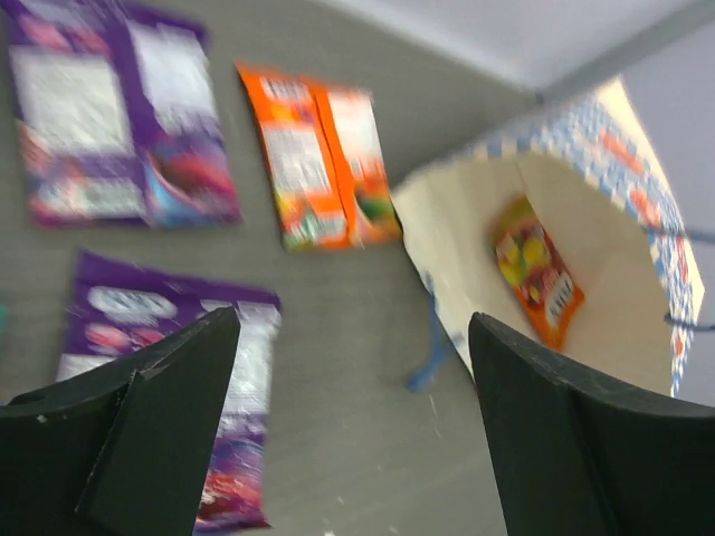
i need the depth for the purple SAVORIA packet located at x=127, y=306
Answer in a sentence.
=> The depth is 27.0 cm.
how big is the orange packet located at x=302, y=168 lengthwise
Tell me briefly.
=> About 16.9 cm.
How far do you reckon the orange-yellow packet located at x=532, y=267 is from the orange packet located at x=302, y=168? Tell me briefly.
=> Roughly 24.3 cm in a straight line.
